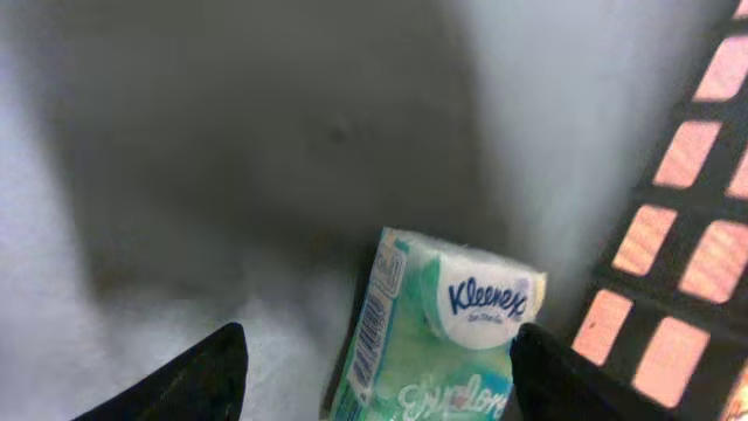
Does the TCP fall short of the packet at (452, 297) after 2 centimetres along its heading?
[a] No [b] Yes
Answer: a
The packet at (452, 297) relative to the end effector axis, up/down, as seen from the wrist camera? In centimeters, please. Roughly is fine.
Answer: Up: 1 centimetre
How far is the packet at (452, 297) displaced sideways from the gripper fingers?
[a] left: 2 centimetres [b] right: 2 centimetres
Answer: b
